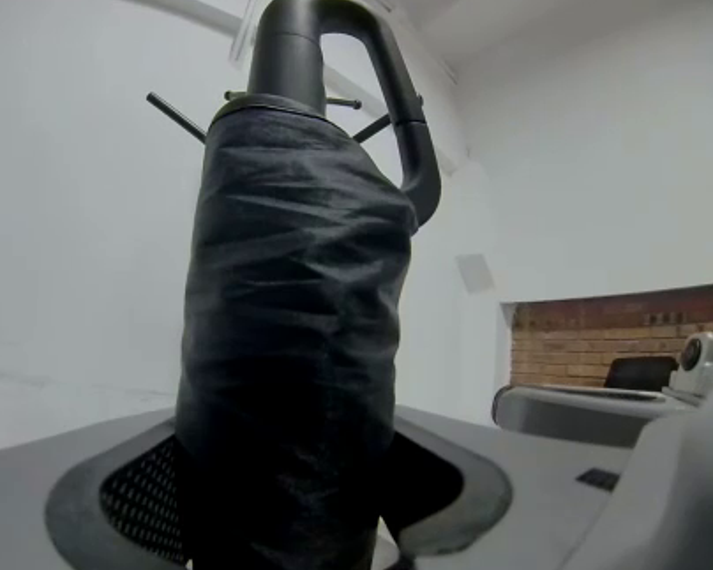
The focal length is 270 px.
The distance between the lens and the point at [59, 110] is 0.291 m.
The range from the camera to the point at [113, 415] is 0.375 m.
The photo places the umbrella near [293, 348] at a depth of 0.061 m.
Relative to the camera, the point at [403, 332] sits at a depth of 1.076 m.
